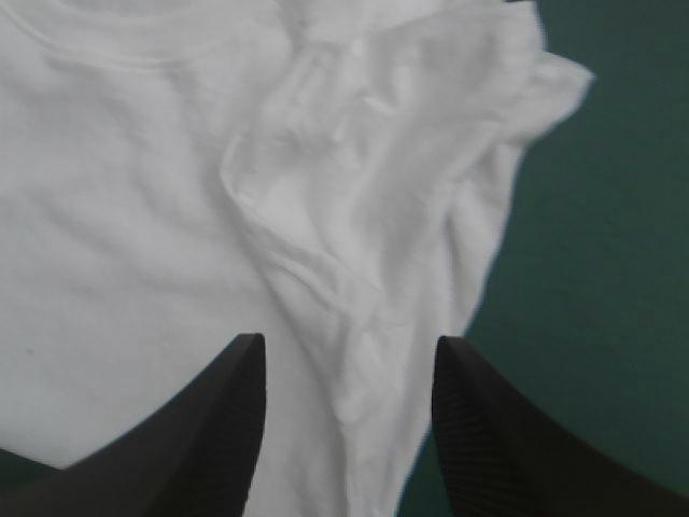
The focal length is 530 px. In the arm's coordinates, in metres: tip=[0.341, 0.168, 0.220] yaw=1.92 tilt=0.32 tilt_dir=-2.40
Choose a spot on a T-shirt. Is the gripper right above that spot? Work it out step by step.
T-shirt: at (287, 171)
Spot straight below the gripper: (379, 285)
Error right in the picture: about -0.045 m
Error up in the picture: about 0.052 m
Picture right, in the arm's axes = (cos(yaw), sin(yaw)) = (cos(1.92), sin(1.92)) = (-0.342, 0.940)
Picture up, in the arm's axes = (-sin(yaw), cos(yaw)) = (-0.940, -0.342)
Move = error right * picture right + error up * picture up = -0.045 * (-0.342, 0.940) + 0.052 * (-0.940, -0.342) = (-0.033, -0.060) m
Target = tip + move = (0.341, 0.168) + (-0.033, -0.060) = (0.308, 0.108) m
Length of the move = sqrt((-0.033)^2 + (-0.060)^2) = 0.068 m
Lined up (within 0.02 m)? 0.068 >= 0.02, so no
